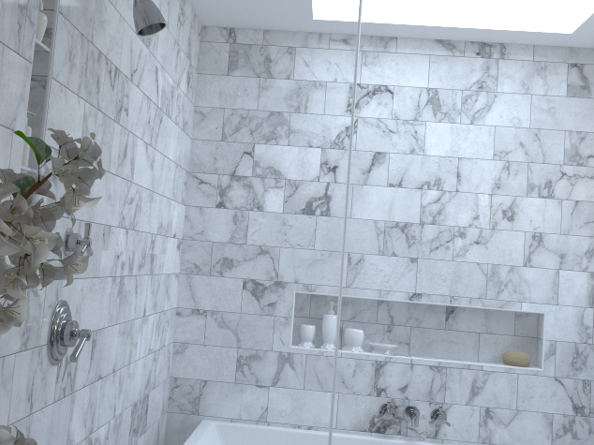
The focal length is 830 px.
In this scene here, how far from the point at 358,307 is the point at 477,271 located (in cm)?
85

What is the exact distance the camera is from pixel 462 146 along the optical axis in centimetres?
626

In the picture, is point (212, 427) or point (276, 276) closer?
point (212, 427)

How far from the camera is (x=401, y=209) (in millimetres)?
6081

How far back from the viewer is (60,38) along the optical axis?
5.29 meters

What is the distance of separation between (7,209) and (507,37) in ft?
19.5

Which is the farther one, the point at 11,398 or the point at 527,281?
the point at 527,281

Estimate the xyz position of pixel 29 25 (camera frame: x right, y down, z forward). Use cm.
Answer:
(-171, -125, 517)

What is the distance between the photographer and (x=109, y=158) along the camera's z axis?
5.35m

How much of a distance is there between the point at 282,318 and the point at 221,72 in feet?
7.18

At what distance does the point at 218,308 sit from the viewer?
5931 millimetres

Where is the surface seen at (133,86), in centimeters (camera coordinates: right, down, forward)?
(-115, -95, 574)

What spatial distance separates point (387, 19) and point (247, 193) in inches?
70.7

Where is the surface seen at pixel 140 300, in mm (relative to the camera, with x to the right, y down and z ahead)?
(-1016, 502, 5370)

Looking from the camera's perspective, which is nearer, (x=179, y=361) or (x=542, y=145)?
(x=179, y=361)

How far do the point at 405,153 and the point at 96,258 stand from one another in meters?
2.50

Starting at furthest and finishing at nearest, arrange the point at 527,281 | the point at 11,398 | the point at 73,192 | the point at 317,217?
the point at 317,217 > the point at 527,281 > the point at 11,398 > the point at 73,192

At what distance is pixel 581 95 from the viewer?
634 cm

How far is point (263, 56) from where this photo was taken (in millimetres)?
6772

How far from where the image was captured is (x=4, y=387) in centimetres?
421

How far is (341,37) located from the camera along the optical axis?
266 inches

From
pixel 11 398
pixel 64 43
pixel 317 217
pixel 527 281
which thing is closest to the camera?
pixel 11 398

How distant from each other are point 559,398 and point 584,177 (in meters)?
1.64
